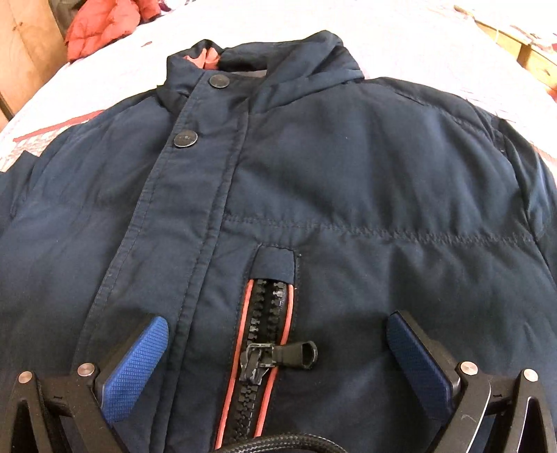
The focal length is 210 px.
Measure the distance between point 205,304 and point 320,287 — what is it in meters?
0.055

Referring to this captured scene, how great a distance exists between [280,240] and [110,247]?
0.110 metres

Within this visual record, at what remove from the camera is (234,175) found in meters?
0.128

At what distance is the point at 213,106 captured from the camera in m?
0.152

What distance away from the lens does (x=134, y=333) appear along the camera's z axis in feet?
0.240

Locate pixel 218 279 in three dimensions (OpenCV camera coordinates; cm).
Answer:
(-2.9, 2.3, 10.7)

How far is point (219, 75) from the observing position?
168 millimetres

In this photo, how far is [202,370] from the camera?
8.8 cm

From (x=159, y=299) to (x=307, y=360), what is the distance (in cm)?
7.5

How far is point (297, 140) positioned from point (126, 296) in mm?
130

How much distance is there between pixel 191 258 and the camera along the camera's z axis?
0.109m

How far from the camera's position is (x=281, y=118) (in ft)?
0.453

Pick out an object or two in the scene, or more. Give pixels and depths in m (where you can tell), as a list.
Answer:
- red garment [101,27]
- dark navy padded jacket [348,174]: 0.119 m
- red-edged chest zip [264,330]: 0.094 m

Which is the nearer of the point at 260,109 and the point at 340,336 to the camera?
the point at 340,336

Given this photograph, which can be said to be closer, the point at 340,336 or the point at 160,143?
the point at 340,336

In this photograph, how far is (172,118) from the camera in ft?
0.542

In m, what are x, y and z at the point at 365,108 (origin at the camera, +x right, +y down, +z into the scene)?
(0.058, -0.082, 0.127)

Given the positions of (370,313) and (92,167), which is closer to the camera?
(370,313)
